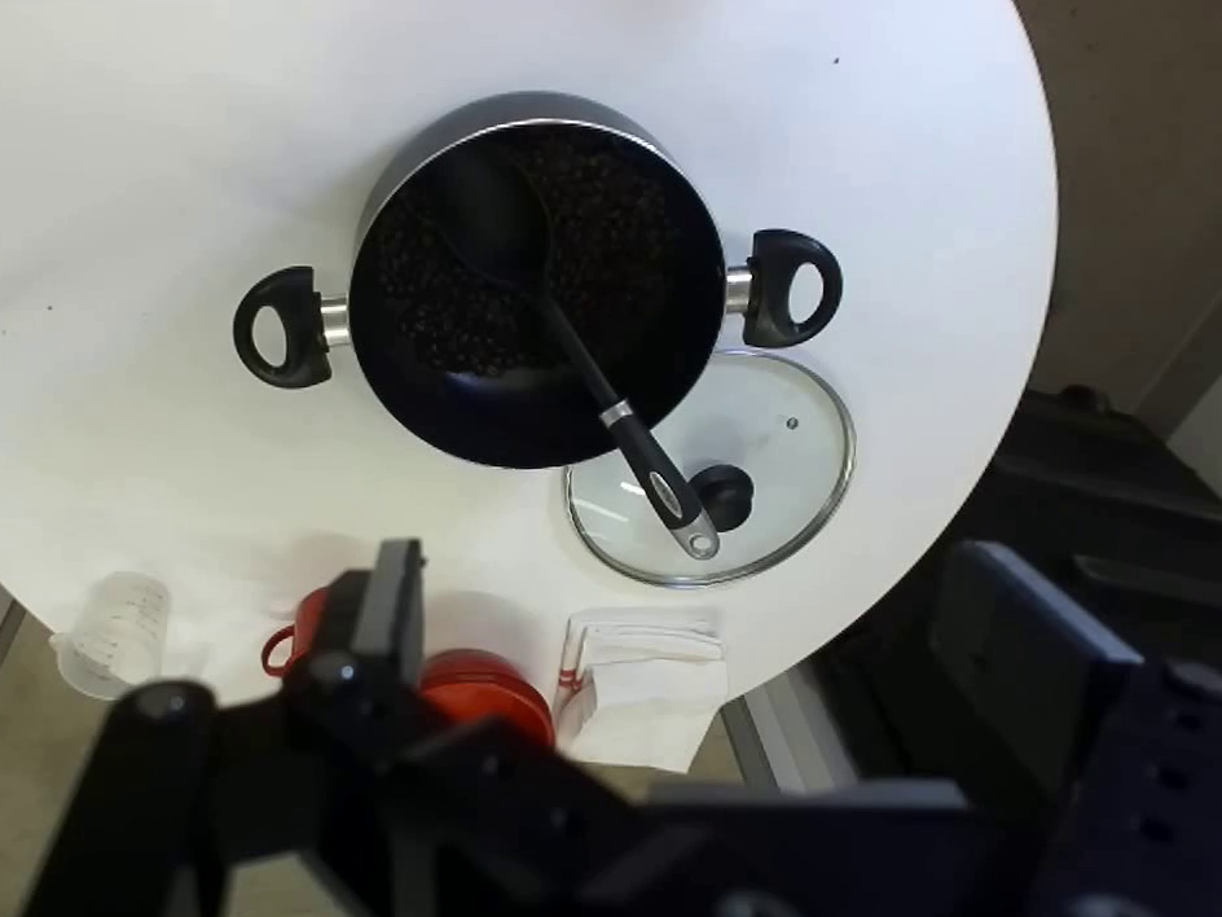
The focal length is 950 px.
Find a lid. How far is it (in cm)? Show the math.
Location: (754, 435)
Edge pixels: (610, 565), (832, 391)
Size in the image = √((832 − 610)² + (565 − 391)²) = 282 px
Actual size ≈ 24.1 cm
Depth = focal length × actual size / size in the image = 950 × 24.1 / 282 = 81.2 cm
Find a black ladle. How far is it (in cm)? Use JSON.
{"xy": [489, 215], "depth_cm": 65.9}
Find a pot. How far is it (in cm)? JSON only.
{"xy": [506, 416], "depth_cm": 73.3}
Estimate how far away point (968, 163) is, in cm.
67.2
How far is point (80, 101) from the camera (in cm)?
61.5
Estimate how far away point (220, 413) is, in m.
0.746
